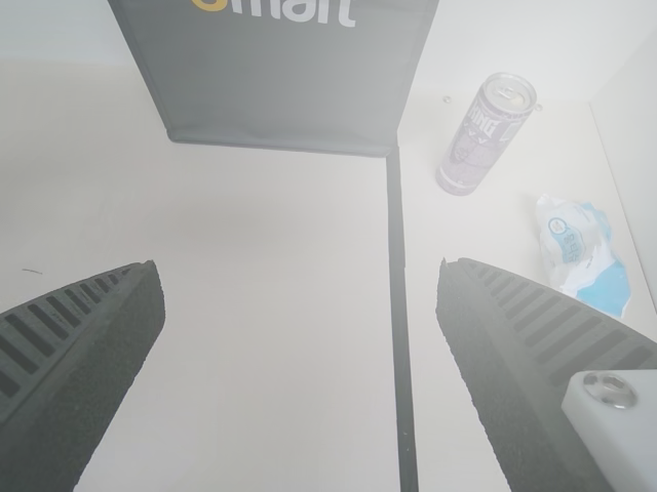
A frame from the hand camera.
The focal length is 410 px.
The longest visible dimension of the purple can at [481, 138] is 154mm.
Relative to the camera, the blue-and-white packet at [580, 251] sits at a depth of 445mm.
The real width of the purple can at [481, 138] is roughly 55mm.
